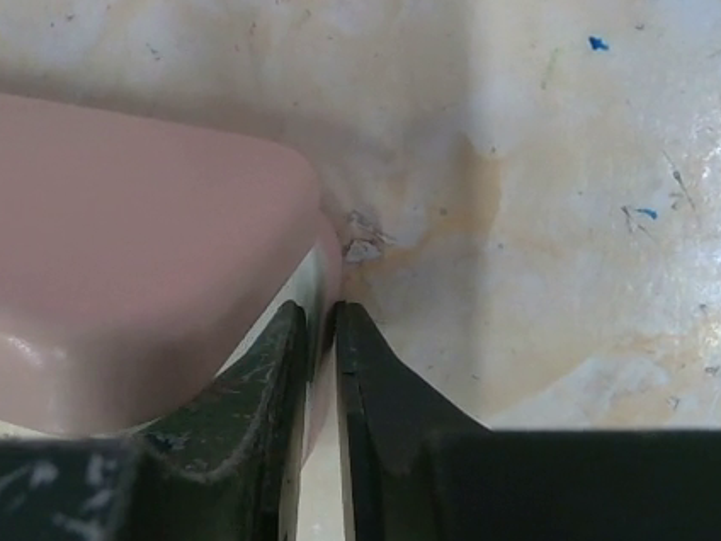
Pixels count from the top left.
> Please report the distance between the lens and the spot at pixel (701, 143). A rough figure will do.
126 millimetres
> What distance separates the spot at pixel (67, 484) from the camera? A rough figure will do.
33 millimetres
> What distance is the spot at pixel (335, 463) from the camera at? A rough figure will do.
166 millimetres
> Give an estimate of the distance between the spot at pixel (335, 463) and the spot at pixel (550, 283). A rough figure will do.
69 millimetres
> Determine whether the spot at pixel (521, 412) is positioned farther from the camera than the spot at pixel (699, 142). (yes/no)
Yes
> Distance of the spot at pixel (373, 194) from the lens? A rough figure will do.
144 millimetres
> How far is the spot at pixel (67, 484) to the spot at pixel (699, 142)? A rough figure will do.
127 millimetres
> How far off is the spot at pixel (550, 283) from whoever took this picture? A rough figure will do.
140 millimetres
